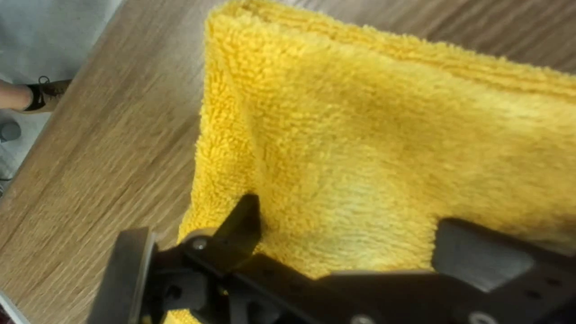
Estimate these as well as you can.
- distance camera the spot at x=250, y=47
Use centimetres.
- ~11.8 cm
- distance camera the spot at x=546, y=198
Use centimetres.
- ~11.6 cm
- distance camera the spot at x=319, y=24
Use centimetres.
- ~11.8 cm
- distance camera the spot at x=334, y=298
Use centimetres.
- ~7.7 cm
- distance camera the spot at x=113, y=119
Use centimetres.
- ~17.3 cm
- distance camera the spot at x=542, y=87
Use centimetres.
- ~10.7 cm
